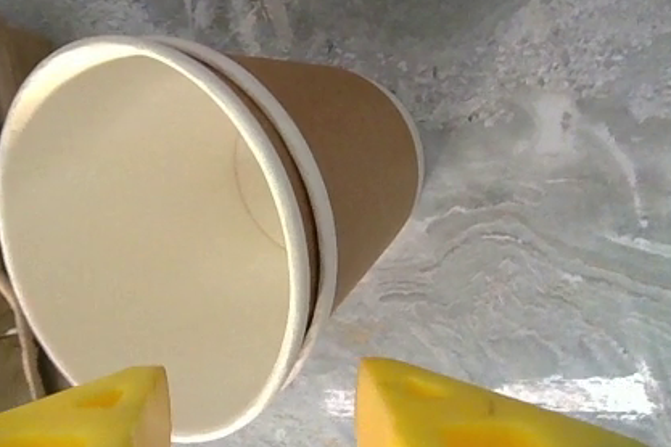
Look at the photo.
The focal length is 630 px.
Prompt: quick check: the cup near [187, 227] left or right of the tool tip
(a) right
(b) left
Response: (b)

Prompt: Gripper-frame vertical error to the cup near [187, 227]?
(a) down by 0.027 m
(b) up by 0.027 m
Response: (a)

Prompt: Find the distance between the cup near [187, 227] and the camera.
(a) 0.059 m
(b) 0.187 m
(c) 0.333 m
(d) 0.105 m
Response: (b)

